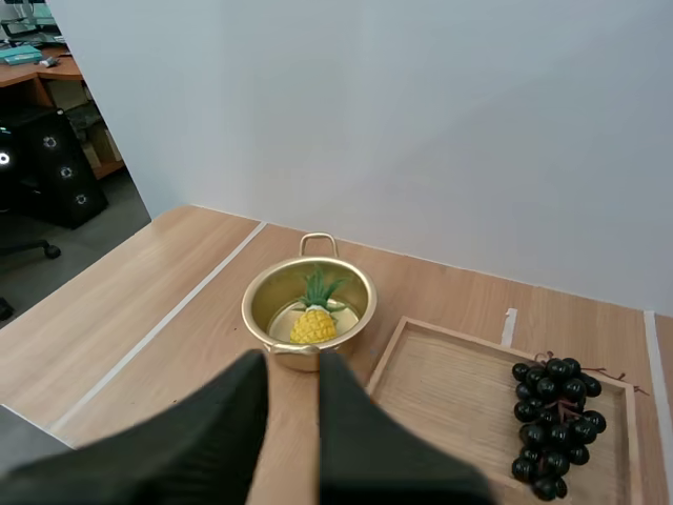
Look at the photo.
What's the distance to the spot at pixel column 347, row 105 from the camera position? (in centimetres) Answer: Depth: 55.0 centimetres.
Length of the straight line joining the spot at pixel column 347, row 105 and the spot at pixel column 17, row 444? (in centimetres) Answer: They're about 125.8 centimetres apart.
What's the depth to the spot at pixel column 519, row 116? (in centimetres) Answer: It's roughly 46.5 centimetres from the lens.
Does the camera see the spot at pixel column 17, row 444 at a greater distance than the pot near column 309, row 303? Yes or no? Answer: Yes
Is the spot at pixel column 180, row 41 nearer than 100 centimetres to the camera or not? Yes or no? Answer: Yes
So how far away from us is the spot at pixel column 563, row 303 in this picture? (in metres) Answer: It's about 0.566 metres away.
